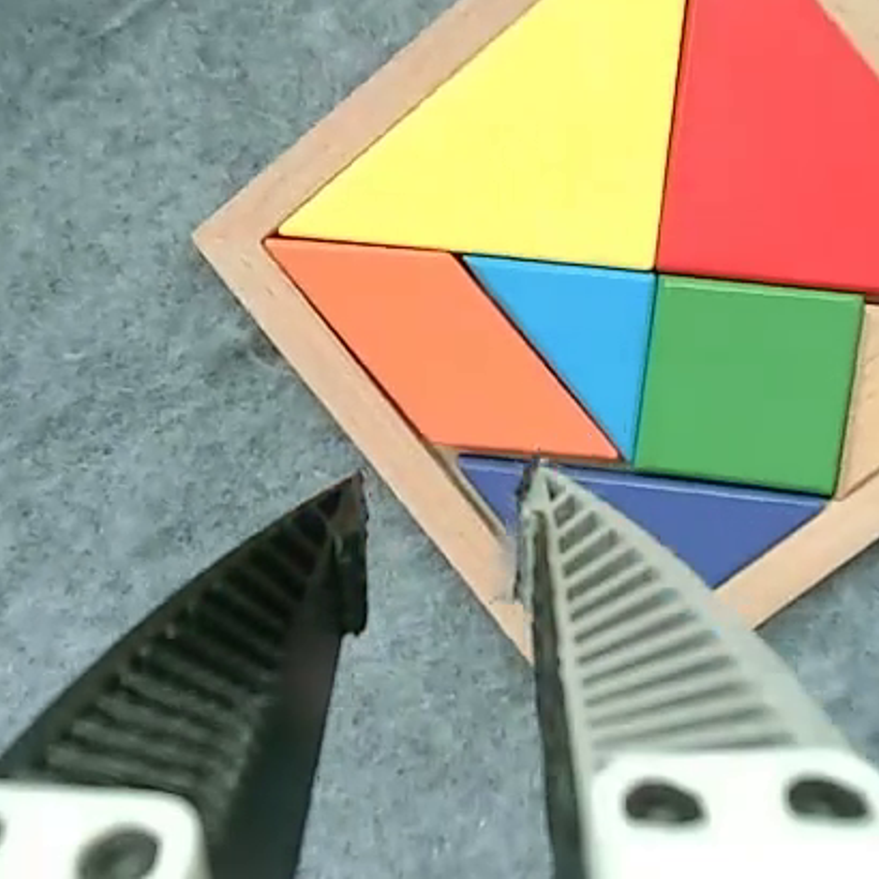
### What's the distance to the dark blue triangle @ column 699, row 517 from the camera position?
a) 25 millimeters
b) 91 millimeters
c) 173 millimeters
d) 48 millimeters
c

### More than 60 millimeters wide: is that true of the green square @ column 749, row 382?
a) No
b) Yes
a

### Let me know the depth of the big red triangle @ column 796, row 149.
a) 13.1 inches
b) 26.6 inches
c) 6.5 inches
c

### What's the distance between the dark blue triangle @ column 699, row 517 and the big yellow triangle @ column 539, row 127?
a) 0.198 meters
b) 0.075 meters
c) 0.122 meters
b

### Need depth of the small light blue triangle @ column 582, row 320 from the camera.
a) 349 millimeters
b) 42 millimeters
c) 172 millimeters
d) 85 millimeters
c

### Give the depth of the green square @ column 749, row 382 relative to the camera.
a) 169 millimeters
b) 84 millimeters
a

